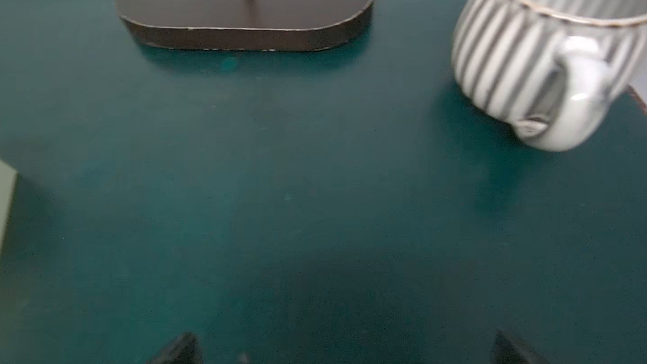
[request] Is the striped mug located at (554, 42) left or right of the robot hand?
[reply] right
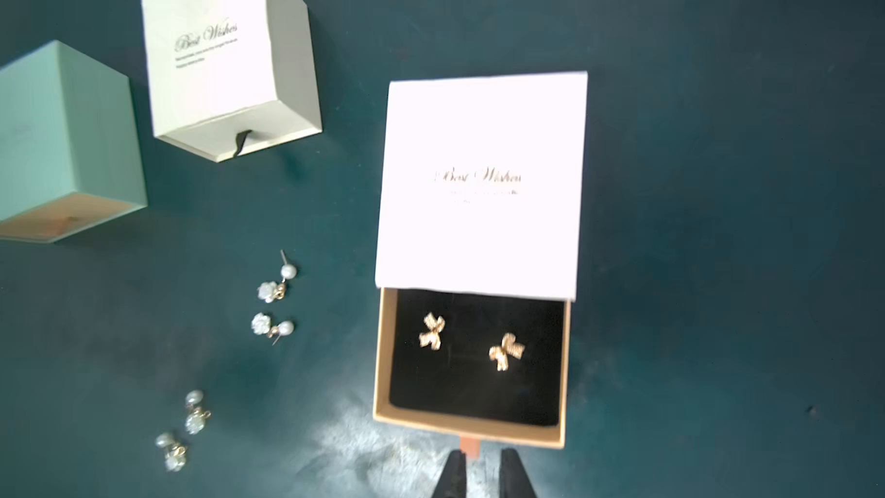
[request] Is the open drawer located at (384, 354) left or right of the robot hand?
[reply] left
